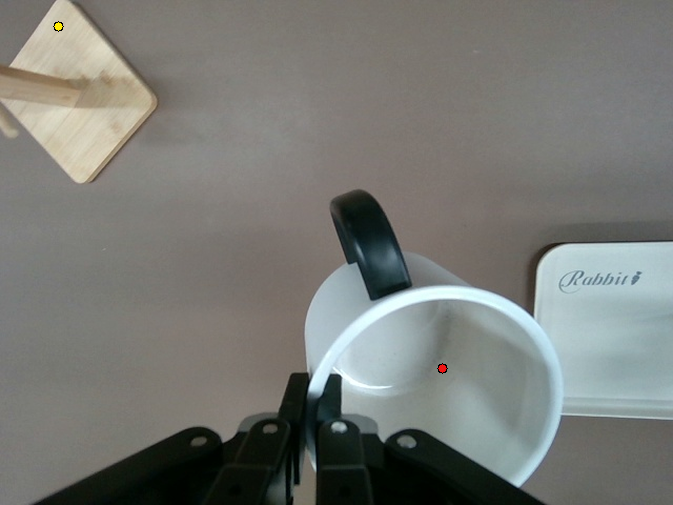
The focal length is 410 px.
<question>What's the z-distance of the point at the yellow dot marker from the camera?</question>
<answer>48.6 cm.</answer>
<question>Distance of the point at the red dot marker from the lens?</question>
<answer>22.1 cm.</answer>
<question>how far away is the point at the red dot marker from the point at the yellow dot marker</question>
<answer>58.1 cm.</answer>
